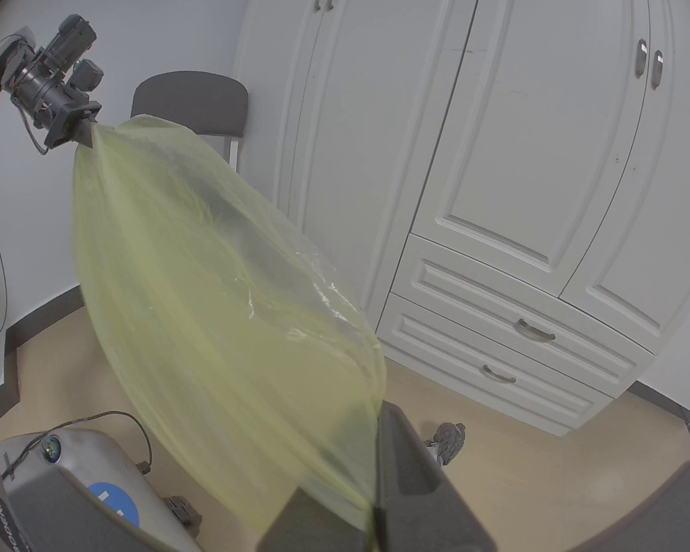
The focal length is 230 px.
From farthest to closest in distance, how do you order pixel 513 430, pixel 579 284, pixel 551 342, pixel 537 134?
pixel 513 430, pixel 551 342, pixel 579 284, pixel 537 134

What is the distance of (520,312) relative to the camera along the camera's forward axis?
0.462 m

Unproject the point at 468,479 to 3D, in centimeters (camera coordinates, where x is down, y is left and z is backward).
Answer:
(53.5, -31.1, -41.6)

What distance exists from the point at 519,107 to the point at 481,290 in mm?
419

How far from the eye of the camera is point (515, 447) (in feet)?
1.591

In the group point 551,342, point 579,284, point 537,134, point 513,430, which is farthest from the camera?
point 513,430

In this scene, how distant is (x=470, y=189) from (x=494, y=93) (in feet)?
0.703

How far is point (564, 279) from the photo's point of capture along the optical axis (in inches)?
15.00

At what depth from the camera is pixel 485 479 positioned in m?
0.411

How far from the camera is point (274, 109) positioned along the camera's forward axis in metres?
0.619

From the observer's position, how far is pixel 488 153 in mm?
390

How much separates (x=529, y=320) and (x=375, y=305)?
0.434m

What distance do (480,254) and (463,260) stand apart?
42mm

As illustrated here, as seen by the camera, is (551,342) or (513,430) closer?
(551,342)

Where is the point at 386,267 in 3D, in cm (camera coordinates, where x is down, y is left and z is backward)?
(-2.3, -11.4, -62.5)

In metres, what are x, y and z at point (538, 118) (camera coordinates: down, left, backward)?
(-0.320, -0.371, -0.306)

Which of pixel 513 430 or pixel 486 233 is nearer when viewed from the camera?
pixel 486 233

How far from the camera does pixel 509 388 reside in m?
0.541

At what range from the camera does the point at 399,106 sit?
0.446 m

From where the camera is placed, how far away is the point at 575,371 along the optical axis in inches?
16.09

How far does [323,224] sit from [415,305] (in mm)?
358

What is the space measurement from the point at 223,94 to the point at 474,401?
1.306 metres

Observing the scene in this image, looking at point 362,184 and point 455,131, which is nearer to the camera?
point 455,131
